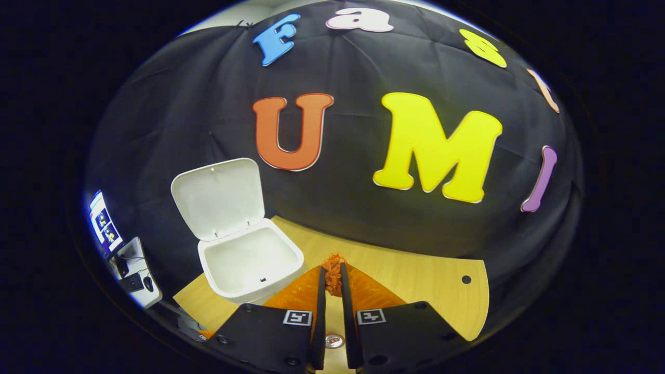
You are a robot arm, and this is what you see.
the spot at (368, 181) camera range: 0.519 metres
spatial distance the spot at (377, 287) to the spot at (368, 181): 0.451 metres
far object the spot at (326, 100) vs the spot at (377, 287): the spot at (326, 100)
